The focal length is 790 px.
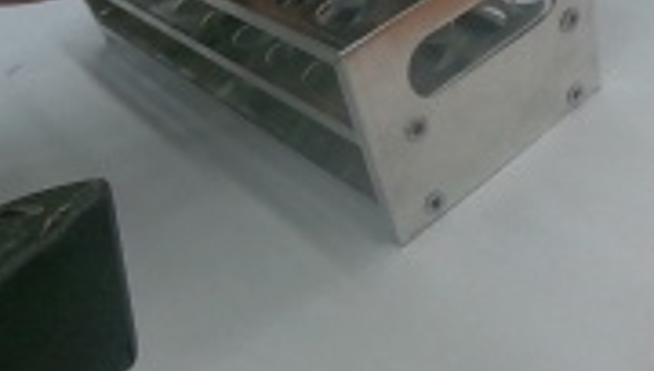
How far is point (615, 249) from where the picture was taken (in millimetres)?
228

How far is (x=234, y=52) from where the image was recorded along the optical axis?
282 millimetres

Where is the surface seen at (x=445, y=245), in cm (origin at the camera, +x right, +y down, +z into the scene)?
(3.8, 1.9, 25.0)

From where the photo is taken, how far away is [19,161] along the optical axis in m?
0.361

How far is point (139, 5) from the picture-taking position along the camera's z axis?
340 mm

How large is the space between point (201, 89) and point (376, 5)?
0.153 metres

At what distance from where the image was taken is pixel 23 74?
424 millimetres

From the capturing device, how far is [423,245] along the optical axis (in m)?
0.253

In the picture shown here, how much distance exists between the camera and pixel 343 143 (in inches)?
10.15

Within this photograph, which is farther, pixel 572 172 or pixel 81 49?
pixel 81 49

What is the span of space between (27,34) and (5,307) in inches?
16.38

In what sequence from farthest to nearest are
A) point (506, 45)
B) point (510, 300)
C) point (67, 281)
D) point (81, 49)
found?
point (81, 49) → point (506, 45) → point (510, 300) → point (67, 281)

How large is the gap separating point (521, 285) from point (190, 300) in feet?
0.354

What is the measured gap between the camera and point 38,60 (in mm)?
431

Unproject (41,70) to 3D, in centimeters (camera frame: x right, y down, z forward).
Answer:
(-13.8, -5.6, 42.1)

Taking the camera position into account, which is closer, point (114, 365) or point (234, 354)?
point (114, 365)

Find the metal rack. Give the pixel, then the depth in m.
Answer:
(474, 30), 0.243 m

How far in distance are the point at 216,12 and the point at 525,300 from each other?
14.6cm
